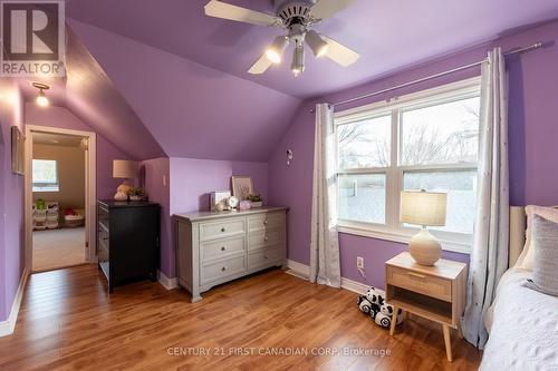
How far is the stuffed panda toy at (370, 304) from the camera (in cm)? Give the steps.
Edges: (379, 292), (361, 312)
Real span ~ 24.5 cm
Apparent span = sqrt((379 - 361)**2 + (312 - 292)**2) = 27 px
Focal length ~ 240 px
Distance from the camera = focal length * real span / apparent span = 240 * 24.5 / 27 = 217.8 cm
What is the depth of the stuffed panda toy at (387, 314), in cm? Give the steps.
Edges: (375, 310), (400, 322)
Real span ~ 23.6 cm
Apparent span = sqrt((400 - 375)**2 + (322 - 310)**2) = 28 px
Distance from the camera = focal length * real span / apparent span = 240 * 23.6 / 28 = 202.3 cm
